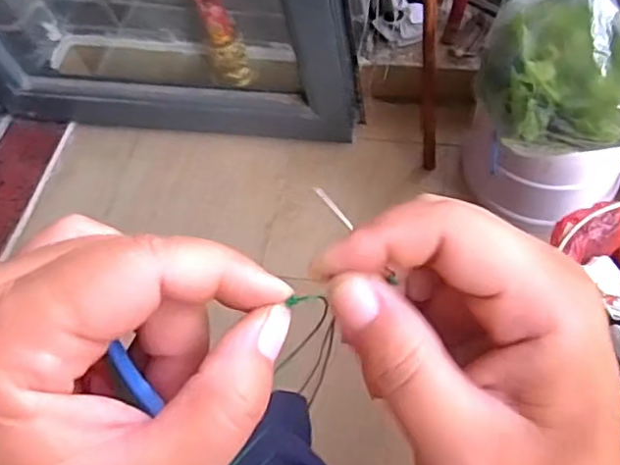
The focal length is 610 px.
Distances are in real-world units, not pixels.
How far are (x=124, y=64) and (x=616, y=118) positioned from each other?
1.11m

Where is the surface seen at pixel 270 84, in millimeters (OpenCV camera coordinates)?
(-75, -302, 1240)

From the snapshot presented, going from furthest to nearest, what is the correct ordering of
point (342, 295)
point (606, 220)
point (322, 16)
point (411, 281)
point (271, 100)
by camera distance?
1. point (271, 100)
2. point (322, 16)
3. point (606, 220)
4. point (411, 281)
5. point (342, 295)

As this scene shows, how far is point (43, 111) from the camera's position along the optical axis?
1.34 meters

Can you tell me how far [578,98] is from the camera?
0.77 metres

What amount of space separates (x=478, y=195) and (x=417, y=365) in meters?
0.98

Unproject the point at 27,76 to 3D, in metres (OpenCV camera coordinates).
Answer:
(-0.528, -0.306, 1.247)

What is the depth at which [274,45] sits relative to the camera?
49.28 inches

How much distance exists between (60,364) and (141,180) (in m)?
1.25

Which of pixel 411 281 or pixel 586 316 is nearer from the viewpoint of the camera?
pixel 586 316

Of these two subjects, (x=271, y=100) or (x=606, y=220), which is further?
(x=271, y=100)

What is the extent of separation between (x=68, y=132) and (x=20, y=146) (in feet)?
0.31

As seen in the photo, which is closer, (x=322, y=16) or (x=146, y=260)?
(x=146, y=260)

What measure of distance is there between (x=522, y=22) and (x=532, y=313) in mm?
725

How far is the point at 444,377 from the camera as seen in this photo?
0.519ft

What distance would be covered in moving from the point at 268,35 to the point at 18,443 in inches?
46.35

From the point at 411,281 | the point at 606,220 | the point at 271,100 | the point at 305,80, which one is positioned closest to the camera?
the point at 411,281

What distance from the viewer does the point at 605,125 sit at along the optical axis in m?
0.73

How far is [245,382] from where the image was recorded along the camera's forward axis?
159 millimetres

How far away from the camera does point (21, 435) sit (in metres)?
0.14

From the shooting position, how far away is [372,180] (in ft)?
4.10

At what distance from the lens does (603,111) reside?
71.7 centimetres

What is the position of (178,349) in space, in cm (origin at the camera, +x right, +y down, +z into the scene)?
(-3.4, 3.1, 17.9)
